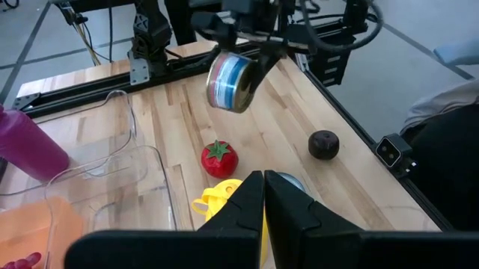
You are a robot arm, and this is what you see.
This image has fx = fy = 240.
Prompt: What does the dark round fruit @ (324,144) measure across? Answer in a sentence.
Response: Measured across, the dark round fruit @ (324,144) comes to 5.4 centimetres.

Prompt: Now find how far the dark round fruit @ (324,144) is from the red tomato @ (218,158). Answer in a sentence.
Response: distance from the red tomato @ (218,158) to the dark round fruit @ (324,144) is roughly 19.0 centimetres

